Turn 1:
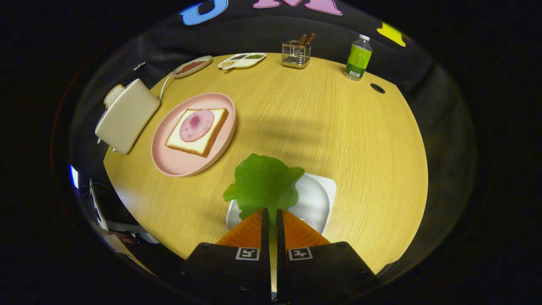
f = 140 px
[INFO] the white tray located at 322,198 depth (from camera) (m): 0.181
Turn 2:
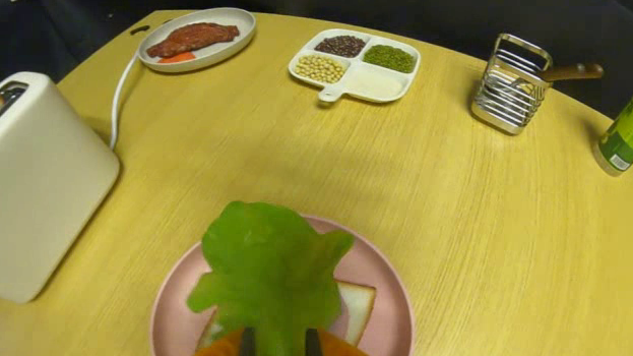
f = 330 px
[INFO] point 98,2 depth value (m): 0.651
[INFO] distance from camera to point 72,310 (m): 0.236
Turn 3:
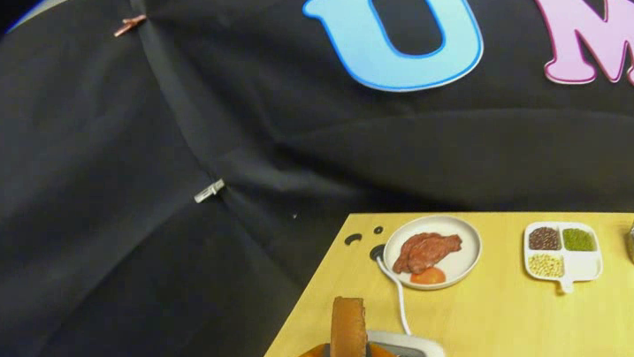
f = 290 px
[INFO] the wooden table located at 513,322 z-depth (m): 0.326
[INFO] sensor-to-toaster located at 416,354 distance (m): 0.226
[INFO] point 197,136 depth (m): 0.799
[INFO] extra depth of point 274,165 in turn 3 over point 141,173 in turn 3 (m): 0.174
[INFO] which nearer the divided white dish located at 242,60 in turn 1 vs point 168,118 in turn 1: point 168,118 in turn 1
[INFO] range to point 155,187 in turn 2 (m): 0.325
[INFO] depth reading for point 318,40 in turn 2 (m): 0.461
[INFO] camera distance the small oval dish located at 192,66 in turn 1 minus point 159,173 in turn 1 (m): 0.182
